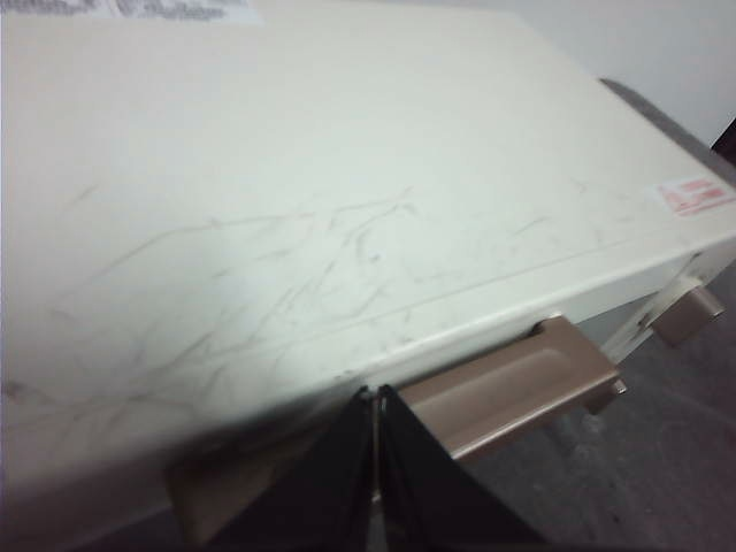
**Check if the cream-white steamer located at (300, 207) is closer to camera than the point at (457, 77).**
yes

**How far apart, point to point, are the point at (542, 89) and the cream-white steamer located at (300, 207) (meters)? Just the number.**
0.176

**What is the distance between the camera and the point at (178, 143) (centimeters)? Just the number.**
16.6

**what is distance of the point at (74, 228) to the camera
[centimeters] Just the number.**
13.3

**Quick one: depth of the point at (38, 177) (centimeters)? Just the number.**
14.1

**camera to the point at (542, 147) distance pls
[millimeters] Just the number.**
231

